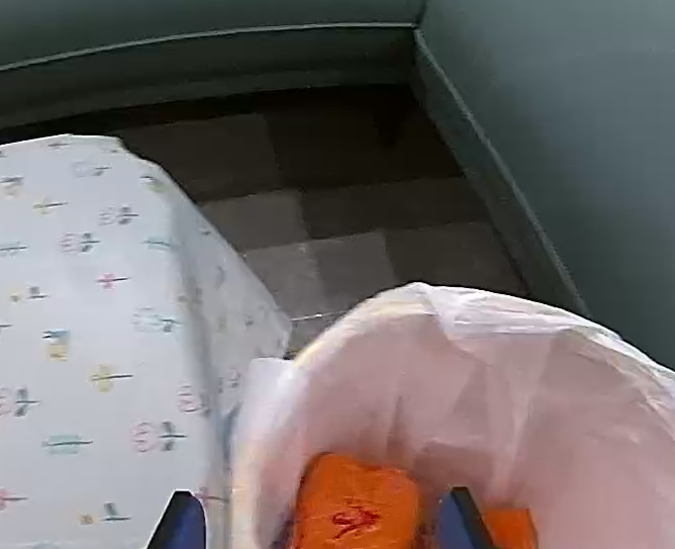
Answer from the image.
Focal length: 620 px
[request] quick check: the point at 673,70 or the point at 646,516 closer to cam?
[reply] The point at 646,516
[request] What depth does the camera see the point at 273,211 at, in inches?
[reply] 39.4 inches
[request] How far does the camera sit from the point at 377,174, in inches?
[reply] 43.1 inches
